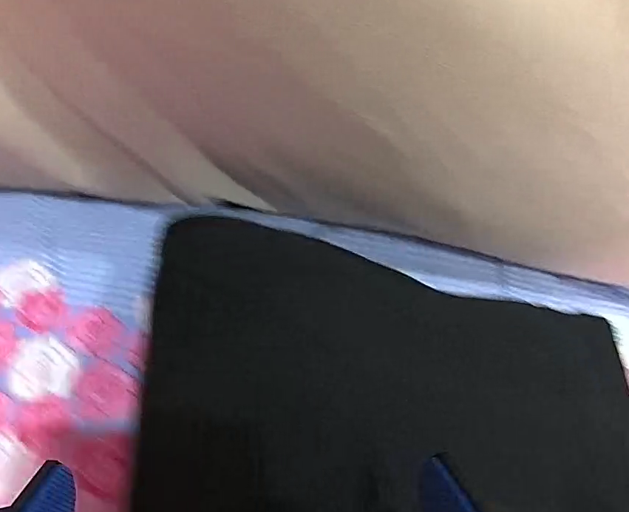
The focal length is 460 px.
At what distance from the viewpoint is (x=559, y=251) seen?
1.027ft

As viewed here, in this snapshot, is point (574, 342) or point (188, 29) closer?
point (188, 29)

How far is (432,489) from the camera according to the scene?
102mm

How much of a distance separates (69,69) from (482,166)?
0.223 m

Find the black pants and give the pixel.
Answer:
(358, 442)

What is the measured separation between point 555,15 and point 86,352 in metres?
0.262

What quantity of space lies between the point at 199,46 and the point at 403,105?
96 millimetres

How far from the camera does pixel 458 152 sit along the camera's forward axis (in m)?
0.227

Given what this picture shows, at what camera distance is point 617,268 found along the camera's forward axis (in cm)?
33.6

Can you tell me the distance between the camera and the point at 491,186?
0.819ft

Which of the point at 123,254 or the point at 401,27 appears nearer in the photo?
the point at 401,27

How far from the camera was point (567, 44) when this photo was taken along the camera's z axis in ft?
0.542

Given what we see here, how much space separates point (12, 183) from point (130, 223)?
9.4 cm

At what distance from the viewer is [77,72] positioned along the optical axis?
0.656 ft

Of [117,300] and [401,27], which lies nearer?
[401,27]

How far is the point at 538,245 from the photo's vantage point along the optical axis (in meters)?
0.308

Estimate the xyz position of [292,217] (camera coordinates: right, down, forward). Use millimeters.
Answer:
(-15, -26, 314)

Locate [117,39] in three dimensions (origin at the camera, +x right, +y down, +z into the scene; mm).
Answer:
(-87, -106, 183)

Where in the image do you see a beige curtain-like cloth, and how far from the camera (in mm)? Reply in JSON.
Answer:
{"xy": [247, 35], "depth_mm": 178}
